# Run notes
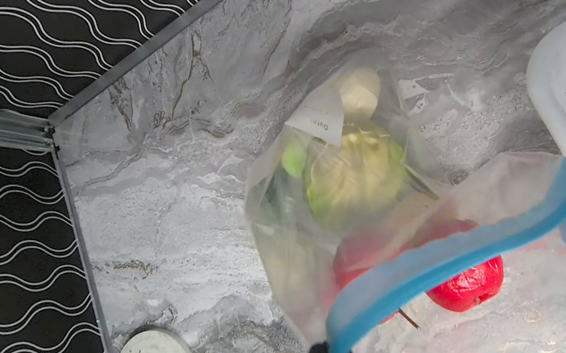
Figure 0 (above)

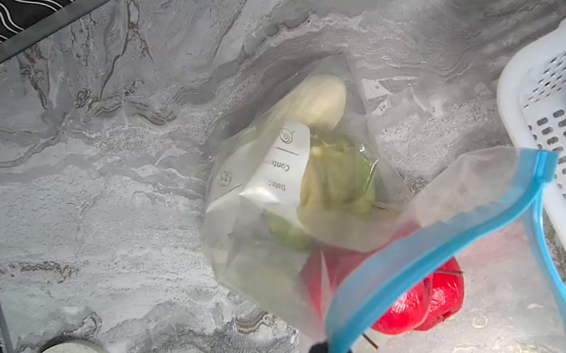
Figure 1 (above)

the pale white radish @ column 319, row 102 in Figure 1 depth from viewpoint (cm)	31.8
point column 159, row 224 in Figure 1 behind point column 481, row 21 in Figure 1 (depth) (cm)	8.3
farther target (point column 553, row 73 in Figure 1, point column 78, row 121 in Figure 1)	point column 78, row 121 in Figure 1
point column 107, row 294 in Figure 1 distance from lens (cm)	41.5
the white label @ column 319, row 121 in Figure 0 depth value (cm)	33.8
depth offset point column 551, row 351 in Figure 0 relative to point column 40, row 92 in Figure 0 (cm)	-28.6
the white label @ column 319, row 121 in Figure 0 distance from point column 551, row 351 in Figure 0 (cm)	28.5
